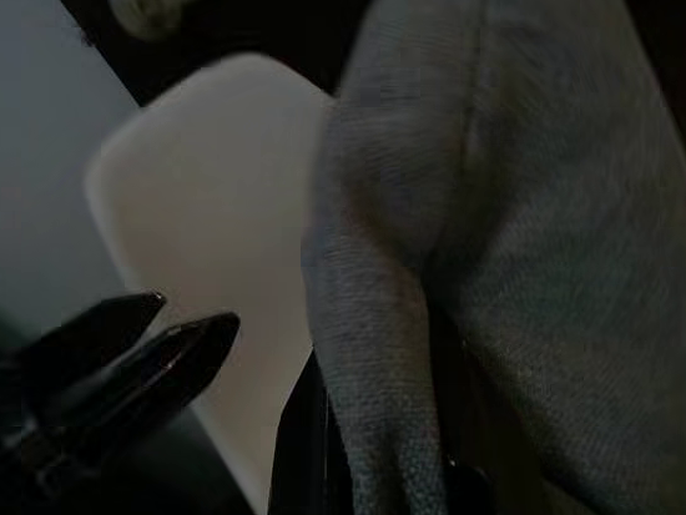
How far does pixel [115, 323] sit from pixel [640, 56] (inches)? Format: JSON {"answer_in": 8.4}
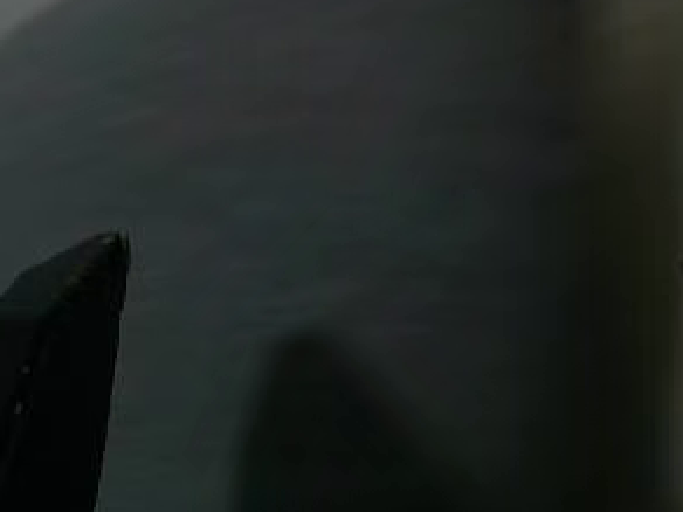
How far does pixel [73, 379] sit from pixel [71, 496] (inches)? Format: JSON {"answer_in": 0.4}
